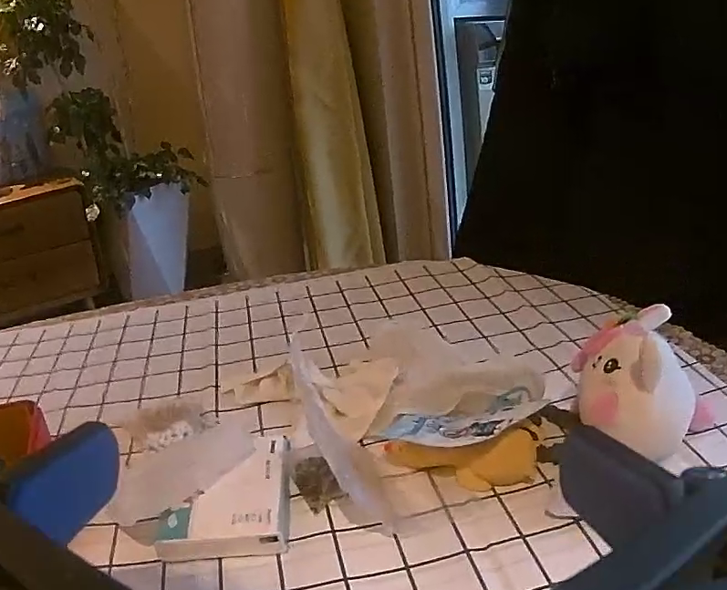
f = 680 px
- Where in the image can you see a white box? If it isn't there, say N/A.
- (235, 512)
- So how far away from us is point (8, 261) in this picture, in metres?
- Approximately 1.71 m
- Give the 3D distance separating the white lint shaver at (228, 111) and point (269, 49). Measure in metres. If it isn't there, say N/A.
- N/A
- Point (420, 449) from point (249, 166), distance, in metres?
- Approximately 1.58 m
